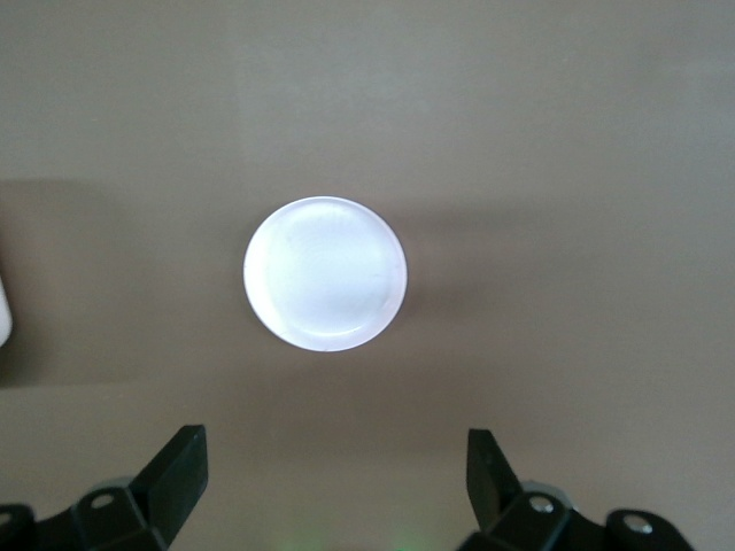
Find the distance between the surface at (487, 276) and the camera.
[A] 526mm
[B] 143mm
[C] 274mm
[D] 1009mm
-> A
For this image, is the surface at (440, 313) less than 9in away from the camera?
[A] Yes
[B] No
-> B
